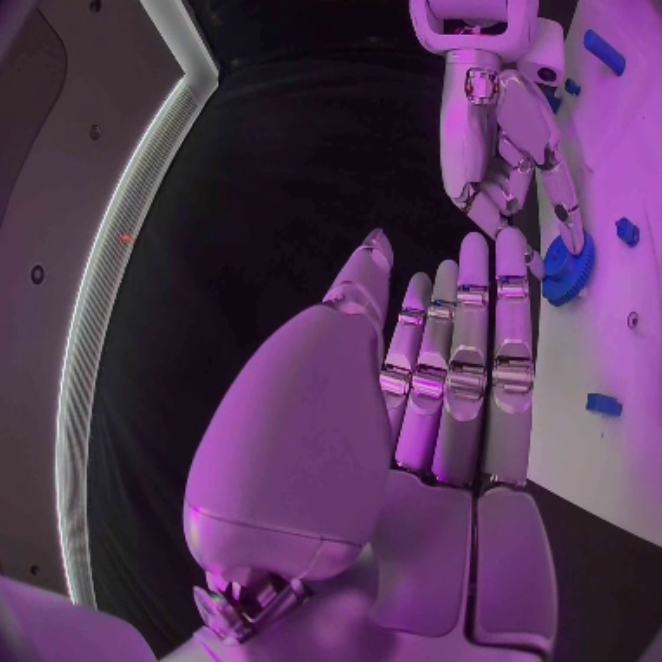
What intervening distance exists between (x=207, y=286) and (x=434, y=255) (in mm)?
716

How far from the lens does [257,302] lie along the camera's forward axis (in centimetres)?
67.4

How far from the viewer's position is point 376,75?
752 mm

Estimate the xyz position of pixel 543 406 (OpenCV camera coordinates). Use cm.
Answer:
(21.9, 6.4, 17.7)

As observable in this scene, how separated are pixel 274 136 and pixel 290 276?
530 millimetres

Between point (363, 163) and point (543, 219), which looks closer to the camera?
point (543, 219)

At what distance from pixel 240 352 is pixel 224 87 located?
134.9 centimetres

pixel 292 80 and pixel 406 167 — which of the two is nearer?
pixel 406 167

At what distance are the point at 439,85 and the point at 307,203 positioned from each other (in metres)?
0.68

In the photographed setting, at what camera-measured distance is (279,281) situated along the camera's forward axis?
667 mm

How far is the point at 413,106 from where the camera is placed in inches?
26.68

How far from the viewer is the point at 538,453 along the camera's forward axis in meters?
0.17

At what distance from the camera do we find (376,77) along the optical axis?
0.75 meters

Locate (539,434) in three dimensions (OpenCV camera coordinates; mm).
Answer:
(211, 86, 171)

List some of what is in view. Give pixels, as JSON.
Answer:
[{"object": "gear", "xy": [565, 274]}]

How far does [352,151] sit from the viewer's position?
0.69 meters

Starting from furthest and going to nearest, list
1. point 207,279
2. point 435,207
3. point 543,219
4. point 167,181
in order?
point 167,181
point 207,279
point 435,207
point 543,219

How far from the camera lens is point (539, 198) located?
8.85 inches
